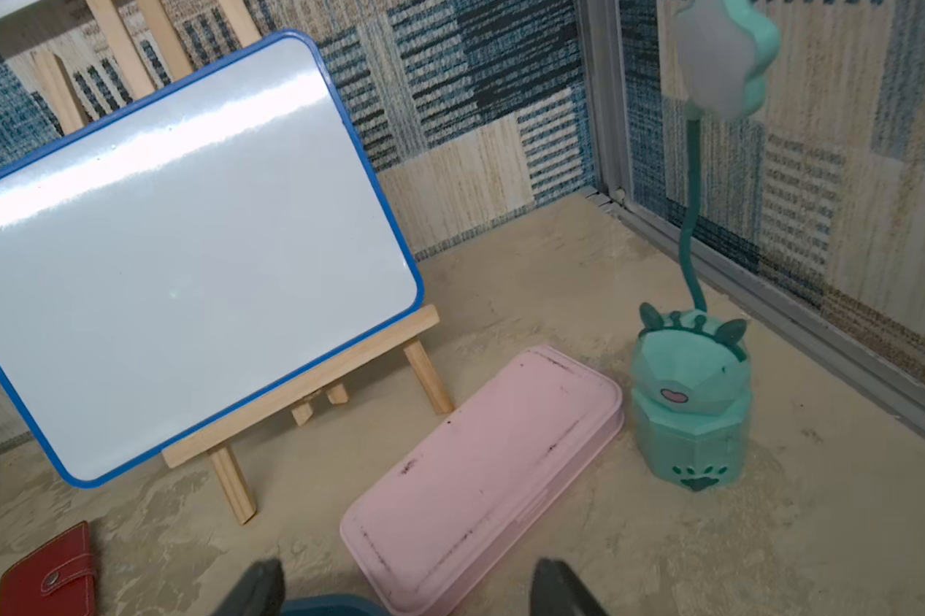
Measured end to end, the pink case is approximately 0.20 meters.
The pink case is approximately 0.09 meters in width.
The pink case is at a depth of 0.31 meters.
